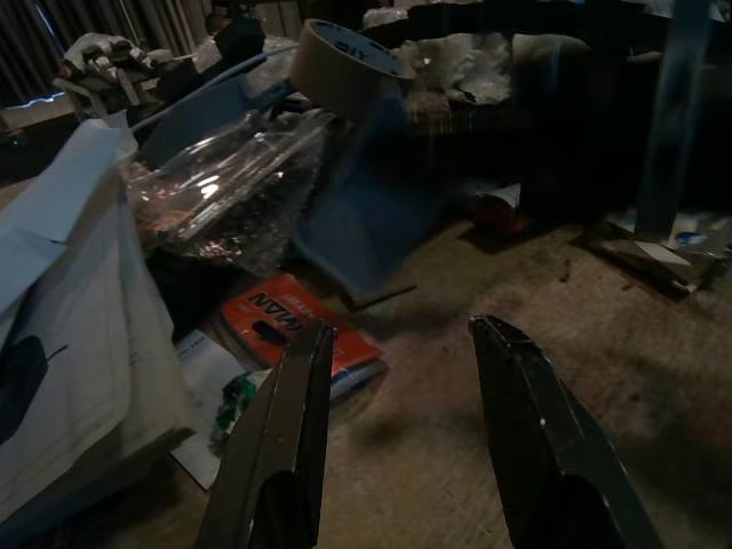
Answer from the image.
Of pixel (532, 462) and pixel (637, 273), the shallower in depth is pixel (532, 462).
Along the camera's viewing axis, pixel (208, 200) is 24.8cm out.
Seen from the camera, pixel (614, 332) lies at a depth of 21.1cm.
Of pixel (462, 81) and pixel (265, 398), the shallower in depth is pixel (265, 398).
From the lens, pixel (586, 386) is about 19.1cm away.
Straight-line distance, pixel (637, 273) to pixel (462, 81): 15.8cm.
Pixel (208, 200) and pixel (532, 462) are 21.7cm apart.
